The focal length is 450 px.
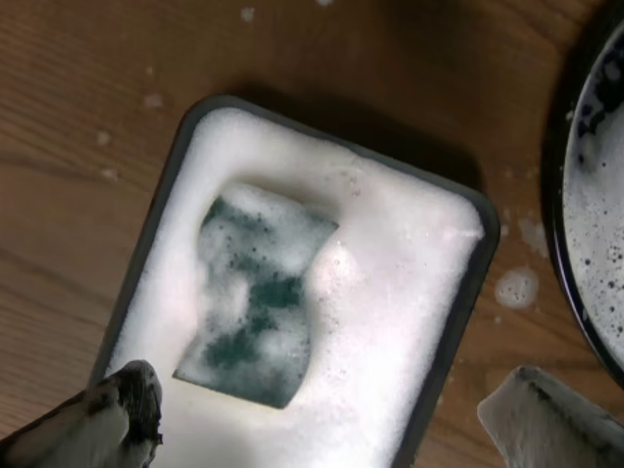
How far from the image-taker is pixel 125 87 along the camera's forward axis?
274 mm

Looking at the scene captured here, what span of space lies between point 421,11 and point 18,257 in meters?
0.29

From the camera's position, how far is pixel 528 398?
0.09 metres

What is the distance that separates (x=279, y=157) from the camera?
25.6 cm

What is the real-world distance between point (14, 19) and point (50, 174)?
94 mm

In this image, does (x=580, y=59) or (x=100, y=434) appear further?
(x=580, y=59)

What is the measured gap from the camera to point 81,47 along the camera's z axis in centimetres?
27.2

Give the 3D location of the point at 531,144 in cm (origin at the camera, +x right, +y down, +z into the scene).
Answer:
(14.4, -5.9, 28.5)

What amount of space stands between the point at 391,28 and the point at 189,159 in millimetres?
150

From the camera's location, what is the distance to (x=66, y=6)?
0.27 m

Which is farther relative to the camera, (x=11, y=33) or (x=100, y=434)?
(x=11, y=33)

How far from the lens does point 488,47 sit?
0.28 metres

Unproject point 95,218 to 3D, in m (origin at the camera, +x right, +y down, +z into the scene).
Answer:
(-0.133, -0.009, 0.279)

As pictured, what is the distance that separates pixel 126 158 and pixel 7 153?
71 millimetres

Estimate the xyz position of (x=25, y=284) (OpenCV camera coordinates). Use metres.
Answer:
(-0.177, 0.031, 0.281)

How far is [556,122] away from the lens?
0.931ft

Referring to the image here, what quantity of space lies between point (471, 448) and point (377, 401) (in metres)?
0.09

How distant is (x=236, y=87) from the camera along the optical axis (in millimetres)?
277

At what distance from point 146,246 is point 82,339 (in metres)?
0.08

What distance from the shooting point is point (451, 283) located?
0.26 m

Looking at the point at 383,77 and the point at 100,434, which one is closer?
the point at 100,434
